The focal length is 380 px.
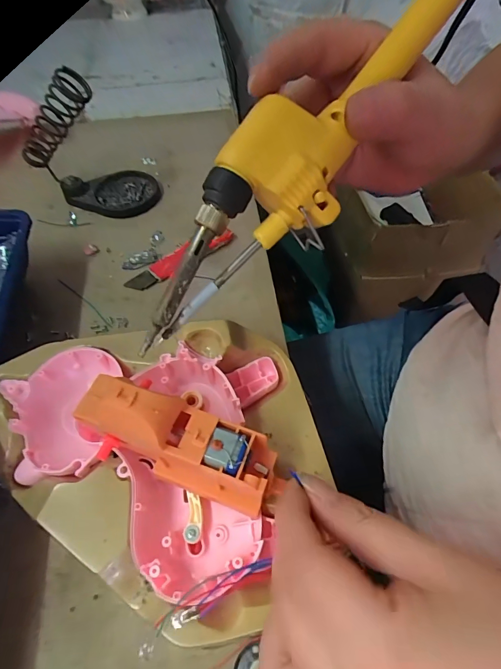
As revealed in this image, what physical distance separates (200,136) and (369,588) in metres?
0.470

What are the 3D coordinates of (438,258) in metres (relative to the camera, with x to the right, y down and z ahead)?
(0.361, -0.146, 0.721)

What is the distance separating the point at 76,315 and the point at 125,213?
12.6 centimetres

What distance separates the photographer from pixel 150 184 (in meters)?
0.397

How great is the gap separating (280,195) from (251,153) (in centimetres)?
2.0

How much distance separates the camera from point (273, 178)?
0.483 feet

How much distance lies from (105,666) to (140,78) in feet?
2.085

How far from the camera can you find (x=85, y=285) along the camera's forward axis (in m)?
0.327

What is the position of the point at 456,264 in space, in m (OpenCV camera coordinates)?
(0.402, -0.137, 0.733)

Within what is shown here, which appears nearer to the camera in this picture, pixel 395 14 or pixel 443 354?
pixel 443 354

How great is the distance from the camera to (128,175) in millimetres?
402

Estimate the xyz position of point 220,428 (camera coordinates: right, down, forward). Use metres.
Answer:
(-0.013, 0.042, 0.167)

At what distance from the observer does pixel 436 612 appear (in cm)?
11.0

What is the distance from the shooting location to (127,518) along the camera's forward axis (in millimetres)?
179

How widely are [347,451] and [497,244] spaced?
1.960ft

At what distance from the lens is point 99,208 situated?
0.373 meters

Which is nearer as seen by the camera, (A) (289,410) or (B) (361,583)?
(B) (361,583)

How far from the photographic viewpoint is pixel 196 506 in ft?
0.621

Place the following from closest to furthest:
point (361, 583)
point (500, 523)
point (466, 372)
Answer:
point (361, 583) → point (500, 523) → point (466, 372)

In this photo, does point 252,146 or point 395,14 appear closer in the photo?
point 252,146

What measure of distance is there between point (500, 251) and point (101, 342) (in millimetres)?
756

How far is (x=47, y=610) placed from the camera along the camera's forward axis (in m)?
0.199

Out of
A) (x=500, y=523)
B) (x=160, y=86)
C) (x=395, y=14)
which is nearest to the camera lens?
(x=500, y=523)
